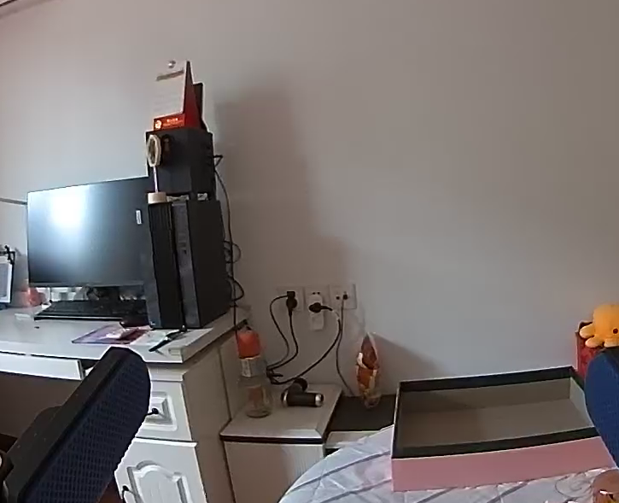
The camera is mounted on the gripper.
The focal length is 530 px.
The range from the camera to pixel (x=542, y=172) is 1547 mm.
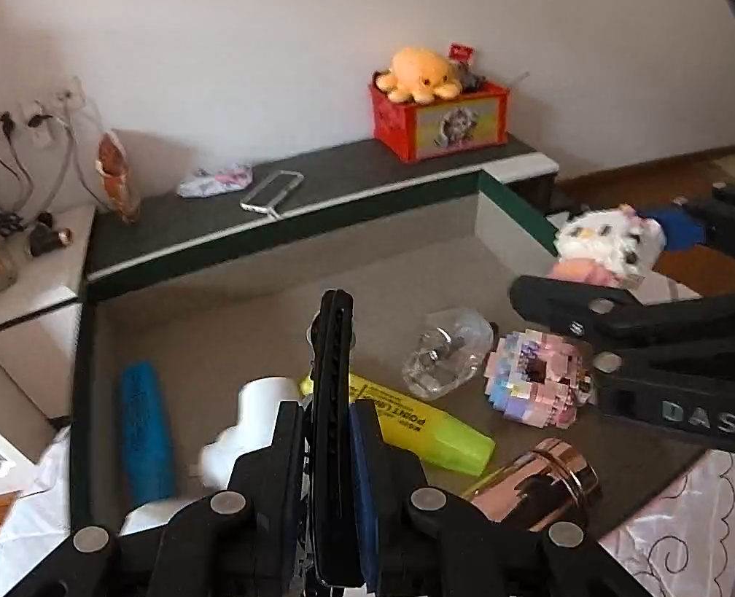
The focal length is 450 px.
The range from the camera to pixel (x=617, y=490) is 179 mm.
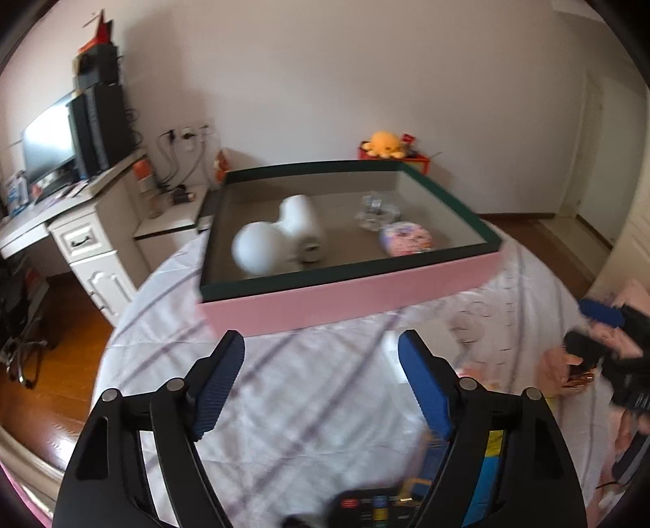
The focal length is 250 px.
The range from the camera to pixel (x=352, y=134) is 1137 mm.
